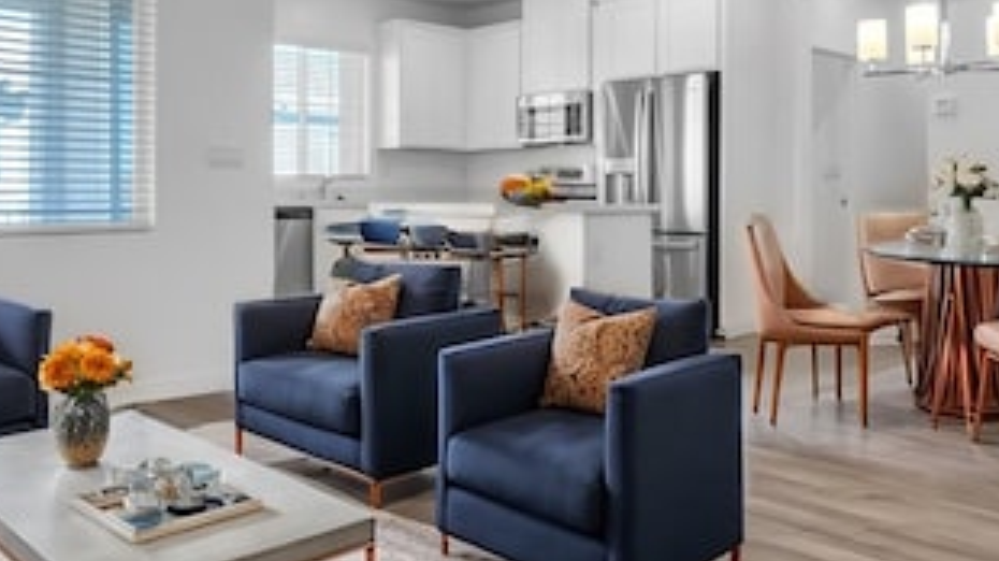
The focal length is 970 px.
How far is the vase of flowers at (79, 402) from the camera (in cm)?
245.7
